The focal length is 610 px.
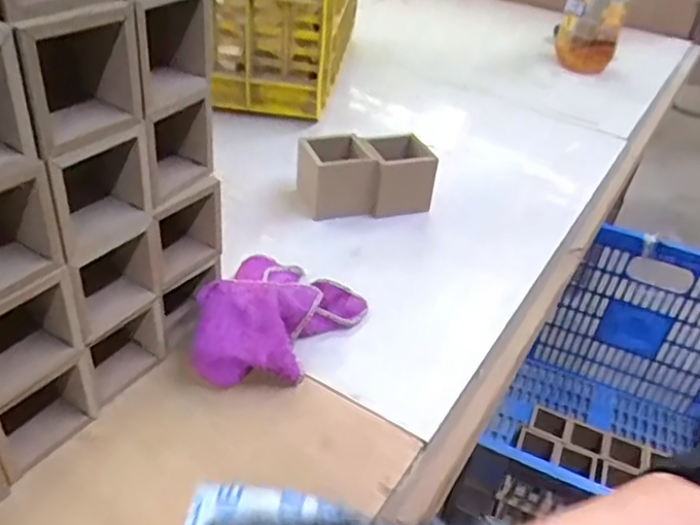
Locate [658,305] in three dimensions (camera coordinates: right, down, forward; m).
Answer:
(0.641, 0.089, 1.268)

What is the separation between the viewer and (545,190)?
3.639 ft

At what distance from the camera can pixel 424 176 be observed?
603 mm

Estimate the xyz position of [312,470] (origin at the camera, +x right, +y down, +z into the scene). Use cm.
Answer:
(-2.3, 12.9, 37.8)

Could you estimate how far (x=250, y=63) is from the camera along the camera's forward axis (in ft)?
2.38

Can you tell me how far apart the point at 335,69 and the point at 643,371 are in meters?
0.99

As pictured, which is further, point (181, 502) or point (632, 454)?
point (632, 454)

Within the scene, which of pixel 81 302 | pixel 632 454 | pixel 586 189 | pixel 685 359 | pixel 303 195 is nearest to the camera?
pixel 81 302

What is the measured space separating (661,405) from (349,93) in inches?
38.09

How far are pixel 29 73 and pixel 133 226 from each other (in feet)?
0.40

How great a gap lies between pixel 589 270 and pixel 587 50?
469 millimetres

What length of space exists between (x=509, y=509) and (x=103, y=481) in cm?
61.3

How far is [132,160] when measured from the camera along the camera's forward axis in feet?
1.13

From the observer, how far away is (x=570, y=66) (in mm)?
1078

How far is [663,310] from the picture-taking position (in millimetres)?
1266

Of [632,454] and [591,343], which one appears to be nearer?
[632,454]

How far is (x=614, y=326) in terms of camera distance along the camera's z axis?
4.342 ft

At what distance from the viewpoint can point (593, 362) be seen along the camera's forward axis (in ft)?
4.54

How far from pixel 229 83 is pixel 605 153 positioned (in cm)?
59.6

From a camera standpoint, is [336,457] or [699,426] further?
[699,426]

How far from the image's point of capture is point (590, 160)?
98.8cm

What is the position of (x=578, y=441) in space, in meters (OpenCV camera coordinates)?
(0.366, 0.287, 0.979)

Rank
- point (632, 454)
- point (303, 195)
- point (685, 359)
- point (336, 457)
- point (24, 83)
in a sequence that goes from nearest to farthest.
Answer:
point (24, 83)
point (336, 457)
point (303, 195)
point (632, 454)
point (685, 359)
